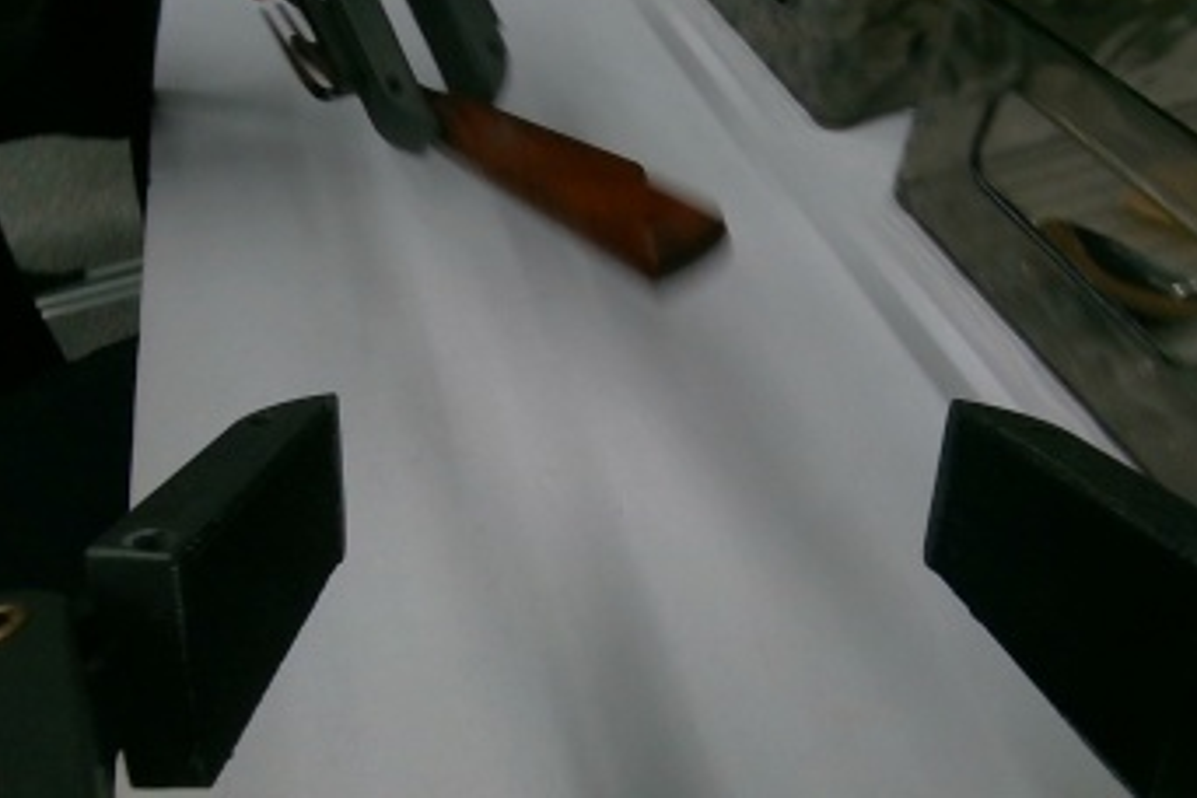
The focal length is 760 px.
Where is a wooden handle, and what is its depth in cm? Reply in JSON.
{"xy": [589, 187], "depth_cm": 14.7}
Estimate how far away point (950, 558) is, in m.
0.10
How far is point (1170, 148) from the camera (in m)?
0.16
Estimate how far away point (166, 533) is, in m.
0.06
